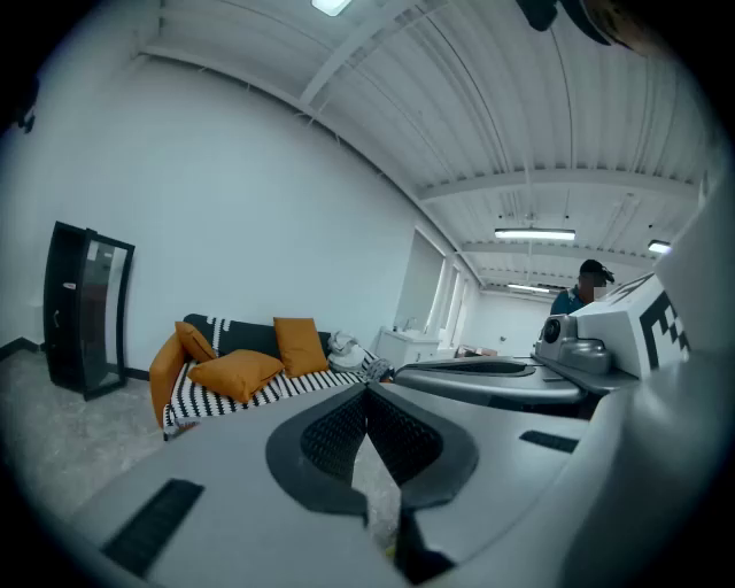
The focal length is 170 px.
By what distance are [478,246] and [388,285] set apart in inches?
104.98

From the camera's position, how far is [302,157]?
138.6 centimetres

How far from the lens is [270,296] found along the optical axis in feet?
4.59

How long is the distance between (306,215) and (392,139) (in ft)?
4.49

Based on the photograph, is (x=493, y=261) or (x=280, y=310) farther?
(x=493, y=261)

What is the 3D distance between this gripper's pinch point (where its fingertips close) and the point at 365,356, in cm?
166.6

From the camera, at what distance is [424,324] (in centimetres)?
343.0

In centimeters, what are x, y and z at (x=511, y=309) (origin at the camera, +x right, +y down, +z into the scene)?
(495.6, 53.0, 504.0)

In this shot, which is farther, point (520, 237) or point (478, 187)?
point (520, 237)

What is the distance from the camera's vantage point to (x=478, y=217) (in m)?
2.63

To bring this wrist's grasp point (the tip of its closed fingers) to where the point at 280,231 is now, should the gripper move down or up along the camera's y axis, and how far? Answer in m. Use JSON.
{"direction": "up", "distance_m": 0.609}

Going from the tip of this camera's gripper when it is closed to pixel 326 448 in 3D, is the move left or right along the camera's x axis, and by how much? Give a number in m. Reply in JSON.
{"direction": "left", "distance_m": 0.027}

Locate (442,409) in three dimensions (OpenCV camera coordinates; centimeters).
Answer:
(3.4, 5.4, 6.9)

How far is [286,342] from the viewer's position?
1.31 metres

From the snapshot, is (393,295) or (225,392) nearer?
(225,392)

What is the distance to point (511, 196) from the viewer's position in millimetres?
1841

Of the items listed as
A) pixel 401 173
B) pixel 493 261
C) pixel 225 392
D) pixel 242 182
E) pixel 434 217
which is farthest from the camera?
pixel 493 261

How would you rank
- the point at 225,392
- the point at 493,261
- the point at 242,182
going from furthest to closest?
the point at 493,261 → the point at 242,182 → the point at 225,392

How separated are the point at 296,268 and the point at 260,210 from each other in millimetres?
599

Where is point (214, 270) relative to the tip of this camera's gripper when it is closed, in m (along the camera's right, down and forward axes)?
(-1.193, -0.237, 0.962)

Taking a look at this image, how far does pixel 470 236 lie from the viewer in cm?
336.4

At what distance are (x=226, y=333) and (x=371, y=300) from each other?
62.86 inches

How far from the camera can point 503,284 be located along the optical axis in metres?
5.25

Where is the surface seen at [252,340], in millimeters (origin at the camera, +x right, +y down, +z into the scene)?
(-944, 375, 1232)

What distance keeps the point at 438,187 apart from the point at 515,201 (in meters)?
1.15

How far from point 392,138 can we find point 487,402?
242.0 cm

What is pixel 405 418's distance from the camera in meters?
0.07
